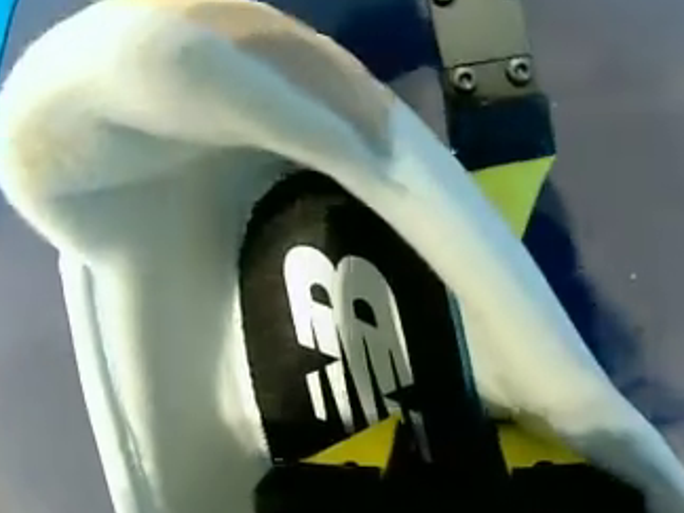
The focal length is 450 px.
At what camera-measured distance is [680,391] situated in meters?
0.112

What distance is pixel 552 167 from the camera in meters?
0.132

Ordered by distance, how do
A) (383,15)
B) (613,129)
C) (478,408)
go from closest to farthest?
(478,408), (613,129), (383,15)

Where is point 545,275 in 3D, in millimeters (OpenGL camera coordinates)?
(64, -6, -130)

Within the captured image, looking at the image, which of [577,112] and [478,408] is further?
[577,112]

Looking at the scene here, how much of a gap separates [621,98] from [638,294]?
70 millimetres

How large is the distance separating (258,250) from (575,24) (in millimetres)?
138

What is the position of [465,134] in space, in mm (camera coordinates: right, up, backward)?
(24, 25, -85)

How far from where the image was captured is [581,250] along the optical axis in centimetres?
12.7

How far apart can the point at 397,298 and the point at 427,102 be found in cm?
7.5

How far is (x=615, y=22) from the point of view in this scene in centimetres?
13.0

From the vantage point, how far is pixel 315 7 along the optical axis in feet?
0.542

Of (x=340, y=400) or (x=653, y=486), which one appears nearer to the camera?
(x=653, y=486)

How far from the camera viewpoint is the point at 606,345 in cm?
12.2

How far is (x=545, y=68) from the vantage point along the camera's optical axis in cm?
13.6

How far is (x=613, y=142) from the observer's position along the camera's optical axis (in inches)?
5.00

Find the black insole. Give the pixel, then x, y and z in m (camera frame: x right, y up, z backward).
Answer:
(336,334), at (-0.002, -0.020, -0.116)

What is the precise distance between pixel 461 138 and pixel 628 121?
8.7 centimetres
